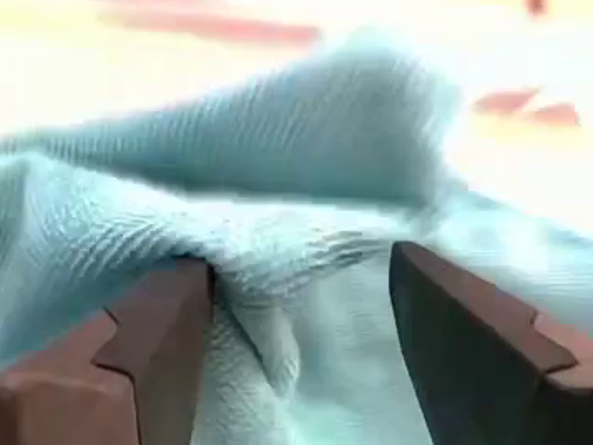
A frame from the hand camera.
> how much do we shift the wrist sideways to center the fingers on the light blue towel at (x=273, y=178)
left by 0.3 in
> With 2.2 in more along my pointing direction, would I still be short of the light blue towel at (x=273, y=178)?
no
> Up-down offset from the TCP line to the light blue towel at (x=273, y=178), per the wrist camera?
up by 0.4 in
